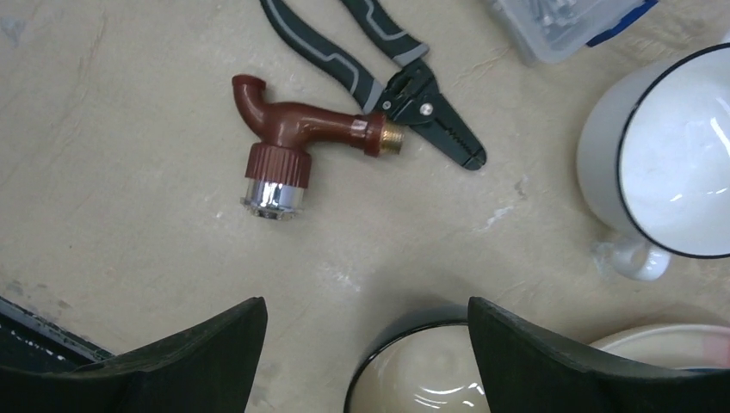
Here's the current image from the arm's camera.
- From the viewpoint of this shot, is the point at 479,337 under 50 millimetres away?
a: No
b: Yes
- a: No
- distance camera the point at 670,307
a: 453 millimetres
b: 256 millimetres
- b: 256 millimetres
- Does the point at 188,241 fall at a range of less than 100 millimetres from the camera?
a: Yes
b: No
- b: No
